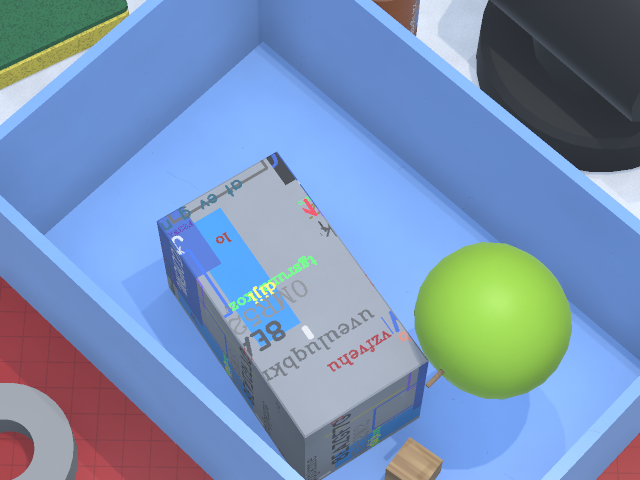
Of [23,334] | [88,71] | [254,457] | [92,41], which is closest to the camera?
[254,457]

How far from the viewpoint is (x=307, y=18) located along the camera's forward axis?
3.057 ft

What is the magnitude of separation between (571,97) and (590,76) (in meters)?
0.052

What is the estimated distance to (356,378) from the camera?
0.831m

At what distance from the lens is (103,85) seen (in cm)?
88.6

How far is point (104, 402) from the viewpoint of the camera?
0.916m

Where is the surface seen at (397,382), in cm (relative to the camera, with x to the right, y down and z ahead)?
(3.6, 6.6, 83.4)

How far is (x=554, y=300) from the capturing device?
80.6 centimetres

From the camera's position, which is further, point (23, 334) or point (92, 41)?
point (92, 41)

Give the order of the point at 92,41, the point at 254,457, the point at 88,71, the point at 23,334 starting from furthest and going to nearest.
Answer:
1. the point at 92,41
2. the point at 23,334
3. the point at 88,71
4. the point at 254,457

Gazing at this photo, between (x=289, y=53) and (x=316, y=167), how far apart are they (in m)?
0.066

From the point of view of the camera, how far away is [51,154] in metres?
0.894

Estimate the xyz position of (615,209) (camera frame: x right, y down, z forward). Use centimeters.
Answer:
(13.5, -1.4, 82.9)

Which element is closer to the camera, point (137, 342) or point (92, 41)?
point (137, 342)

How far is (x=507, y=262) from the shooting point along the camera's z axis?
80.6 cm

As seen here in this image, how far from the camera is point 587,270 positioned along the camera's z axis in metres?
0.894

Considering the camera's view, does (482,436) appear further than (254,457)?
Yes

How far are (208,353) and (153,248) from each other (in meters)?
0.066

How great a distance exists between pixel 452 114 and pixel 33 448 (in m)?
0.267

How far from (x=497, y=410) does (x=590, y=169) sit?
145 mm

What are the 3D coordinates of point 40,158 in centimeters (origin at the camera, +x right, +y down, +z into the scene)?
(-13.7, -4.0, 88.7)

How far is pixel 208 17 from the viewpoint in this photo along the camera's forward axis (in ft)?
3.037
